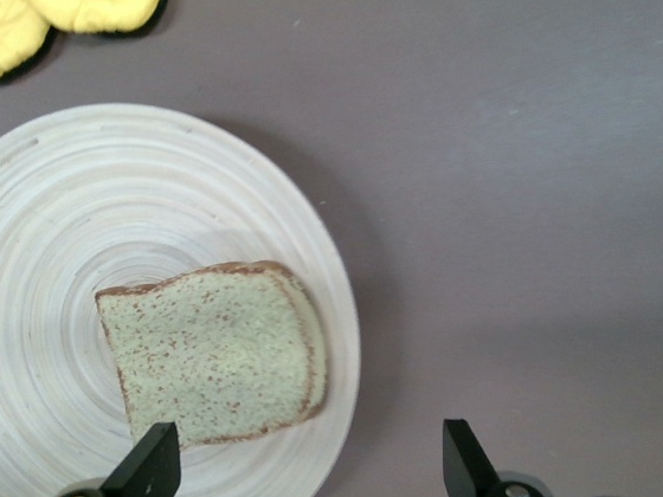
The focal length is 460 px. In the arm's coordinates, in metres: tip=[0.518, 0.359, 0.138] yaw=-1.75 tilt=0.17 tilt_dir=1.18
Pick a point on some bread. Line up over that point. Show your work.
Bread: pixel (218, 344)
Going straight down, the gripper lands at: (351, 352)
Offset right in the image ≈ -0.081 m
Offset up in the image ≈ 0.003 m
Image right, in the arm's axes = (cos(yaw), sin(yaw)) = (cos(-1.75), sin(-1.75)) = (-0.178, -0.984)
Image up, in the arm's axes = (-sin(yaw), cos(yaw)) = (0.984, -0.178)
Move = offset right · image right + offset up · image up = -0.081 · (-0.178, -0.984) + 0.003 · (0.984, -0.178) = (0.017, 0.079) m
Goal = tip + move = (0.518, 0.359) + (0.017, 0.079) = (0.535, 0.438) m
Distance to move = √(0.017² + 0.079²) = 0.081 m
Lined up before the move (within 0.02 m)? 0.081 ≥ 0.02, so no
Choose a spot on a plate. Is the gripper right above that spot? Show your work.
Plate: pixel (95, 197)
Going straight down, the gripper lands at: (351, 352)
Offset right in the image ≈ -0.167 m
Offset up in the image ≈ 0.094 m
Image right, in the arm's axes = (cos(yaw), sin(yaw)) = (cos(-1.75), sin(-1.75)) = (-0.178, -0.984)
Image up, in the arm's axes = (-sin(yaw), cos(yaw)) = (0.984, -0.178)
Move = offset right · image right + offset up · image up = -0.167 · (-0.178, -0.984) + 0.094 · (0.984, -0.178) = (0.122, 0.148) m
Goal = tip + move = (0.518, 0.359) + (0.122, 0.148) = (0.640, 0.507) m
Distance to move = √(0.122² + 0.148²) = 0.192 m
Lined up (within 0.02 m)? 0.192 ≥ 0.02, so no
